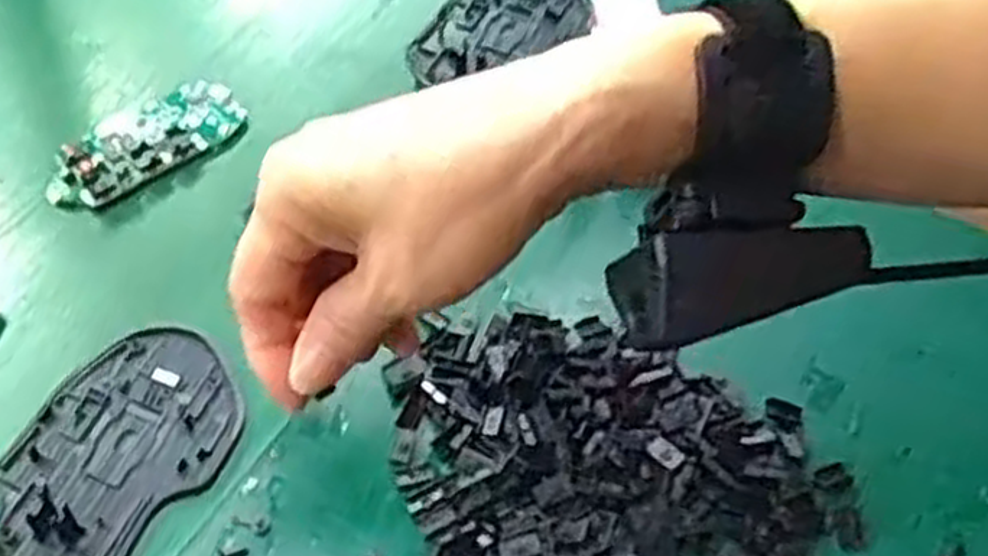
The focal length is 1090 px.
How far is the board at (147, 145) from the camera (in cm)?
52.1
